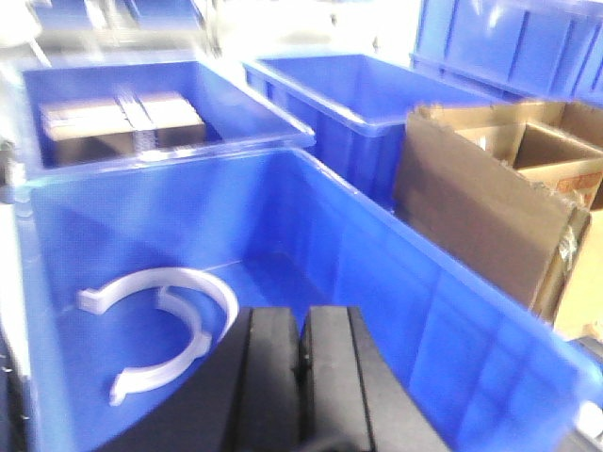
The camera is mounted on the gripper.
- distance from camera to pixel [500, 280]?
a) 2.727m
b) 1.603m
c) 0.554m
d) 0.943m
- c)
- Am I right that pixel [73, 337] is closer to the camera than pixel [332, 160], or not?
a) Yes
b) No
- a)
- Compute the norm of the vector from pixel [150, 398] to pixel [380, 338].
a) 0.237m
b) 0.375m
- a)
